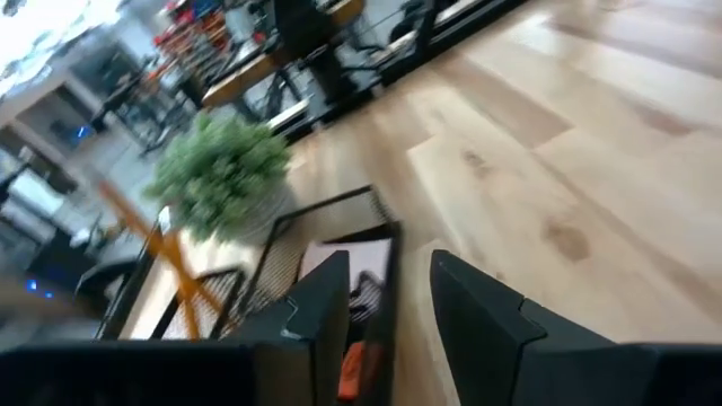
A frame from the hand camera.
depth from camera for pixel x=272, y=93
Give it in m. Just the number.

2.07

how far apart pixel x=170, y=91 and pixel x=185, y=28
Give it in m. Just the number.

0.86

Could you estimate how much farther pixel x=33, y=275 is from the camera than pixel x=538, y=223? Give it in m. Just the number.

2.58

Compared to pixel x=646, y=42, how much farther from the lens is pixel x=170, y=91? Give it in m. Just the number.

4.68

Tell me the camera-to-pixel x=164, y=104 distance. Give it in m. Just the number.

4.99

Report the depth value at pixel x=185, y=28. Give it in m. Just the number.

4.83

